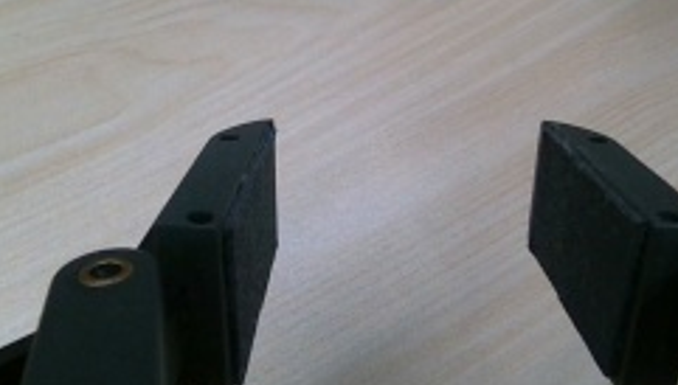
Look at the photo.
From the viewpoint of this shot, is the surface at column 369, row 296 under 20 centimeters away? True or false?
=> True
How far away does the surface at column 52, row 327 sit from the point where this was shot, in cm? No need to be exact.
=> 6 centimeters from the camera.
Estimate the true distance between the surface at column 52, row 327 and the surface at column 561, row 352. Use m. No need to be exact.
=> Just about 0.11 meters.
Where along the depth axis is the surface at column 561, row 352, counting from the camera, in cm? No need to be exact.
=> Depth: 14 centimeters.
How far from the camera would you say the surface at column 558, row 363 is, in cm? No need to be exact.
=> Close to 13 centimeters.
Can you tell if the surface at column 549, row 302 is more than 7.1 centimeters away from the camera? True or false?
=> True
